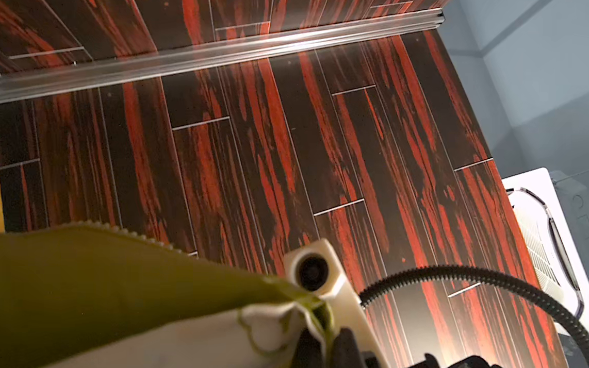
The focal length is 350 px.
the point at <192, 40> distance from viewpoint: 68.3 cm
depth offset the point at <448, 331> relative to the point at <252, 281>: 59.8 cm
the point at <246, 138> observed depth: 71.3 cm
